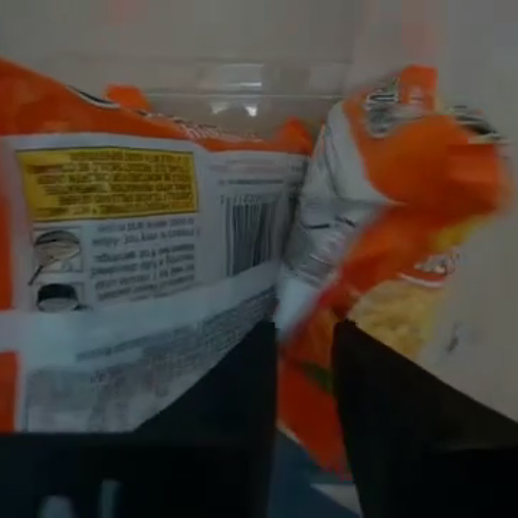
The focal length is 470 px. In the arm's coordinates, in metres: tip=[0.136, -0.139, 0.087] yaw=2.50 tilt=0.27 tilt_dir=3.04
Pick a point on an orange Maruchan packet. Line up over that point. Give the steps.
Orange Maruchan packet: pixel (108, 265)
Going straight down, the gripper lands at: (284, 315)
Offset right in the image ≈ -0.044 m
Offset up in the image ≈ 0.022 m
Image right, in the arm's axes = (cos(yaw), sin(yaw)) = (cos(2.50), sin(2.50)) = (-0.801, 0.598)
Image up, in the arm's axes = (-sin(yaw), cos(yaw)) = (-0.598, -0.801)
Move = offset right * image right + offset up * image up = -0.044 * (-0.801, 0.598) + 0.022 * (-0.598, -0.801) = (0.022, -0.044) m
Goal = tip + move = (0.136, -0.139) + (0.022, -0.044) = (0.158, -0.183) m
Distance to move = sqrt(0.022^2 + (-0.044)^2) = 0.049 m
Lined up before the move (within 0.02 m)? 0.049 >= 0.02, so no
